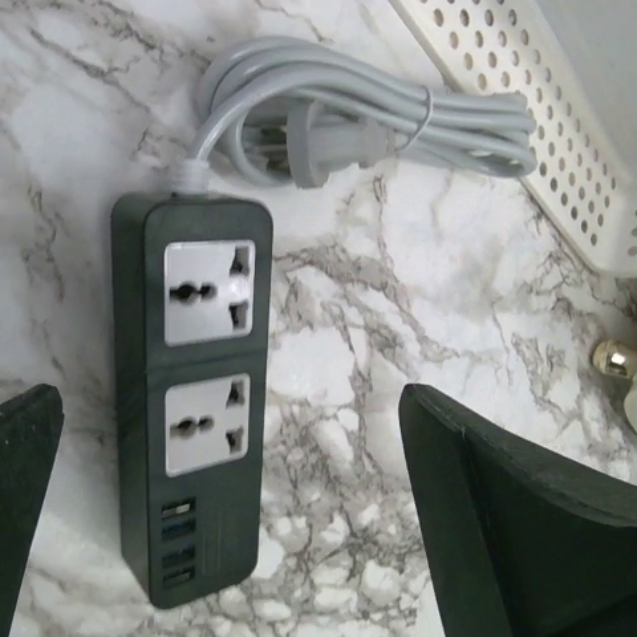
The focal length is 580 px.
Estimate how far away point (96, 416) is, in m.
0.228
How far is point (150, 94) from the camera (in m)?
0.219
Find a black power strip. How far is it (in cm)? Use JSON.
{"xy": [191, 242], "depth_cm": 18.9}
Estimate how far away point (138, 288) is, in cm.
18.7
